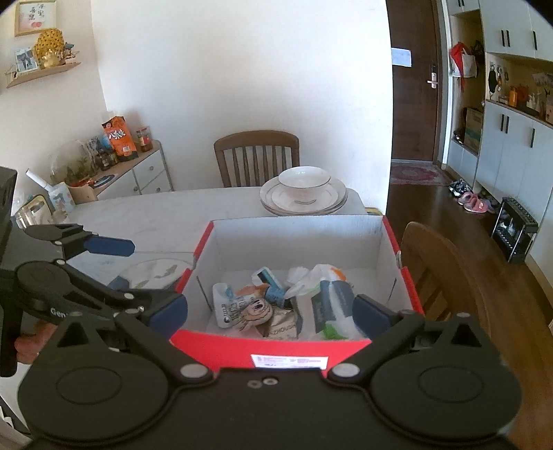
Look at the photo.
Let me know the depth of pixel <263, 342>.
roughly 0.220 metres
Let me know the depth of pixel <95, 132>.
roughly 1.151 metres
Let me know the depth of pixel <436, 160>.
roughly 2.523 metres
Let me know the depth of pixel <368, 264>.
roughly 0.416 metres
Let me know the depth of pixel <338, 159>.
roughly 1.275 metres
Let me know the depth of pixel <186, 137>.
roughly 1.299 metres
